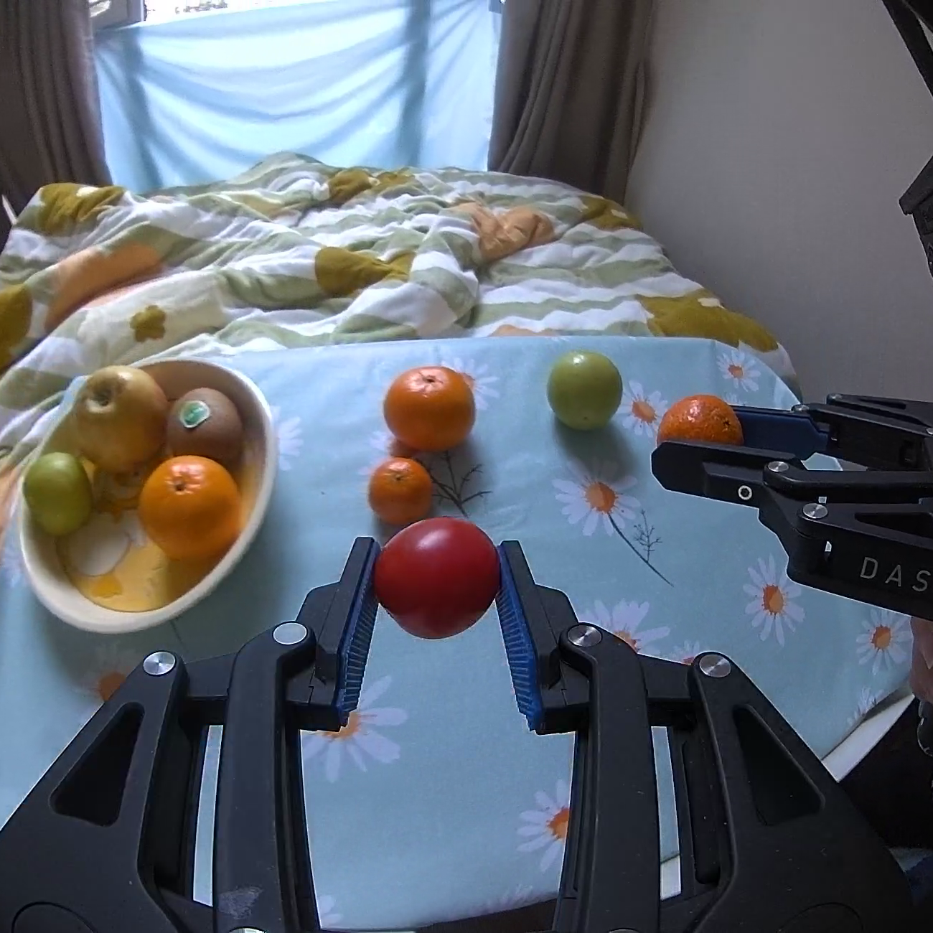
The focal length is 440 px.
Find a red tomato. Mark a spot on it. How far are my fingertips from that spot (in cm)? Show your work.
Where the fingertips would meet: pixel (437, 554), depth ~ 13.1 cm
Red tomato: pixel (435, 575), depth ~ 10.1 cm
Forward = object depth - fingertip depth = 10.1 - 13.1 = -3.0 cm
Right of the fingertips ~ 0.0 cm
Down from the fingertips ~ -0.3 cm
Distance = sqrt(forward**2 + right**2 + down**2) = sqrt((-3.0)**2 + 0.0**2 + (-0.3)**2) = 3.0 cm
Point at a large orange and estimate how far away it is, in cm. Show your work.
Pixel: (427, 406)
Edge pixels: (383, 409), (474, 409)
Span in the image = 474 - 383 = 91 px
Actual span ~ 5.5 cm
Depth = focal length * actual span / span in the image = 440 * 5.5 / 91 = 26.6 cm
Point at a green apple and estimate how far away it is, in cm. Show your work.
Pixel: (583, 390)
Edge pixels: (584, 351), (584, 430)
Span in the image = 430 - 351 = 79 px
Actual span ~ 5.4 cm
Depth = focal length * actual span / span in the image = 440 * 5.4 / 79 = 30.1 cm
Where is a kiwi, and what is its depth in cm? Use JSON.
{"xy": [204, 425], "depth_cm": 23.7}
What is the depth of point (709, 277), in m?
0.914
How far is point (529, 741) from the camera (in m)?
0.182
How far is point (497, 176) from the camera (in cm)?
109.7
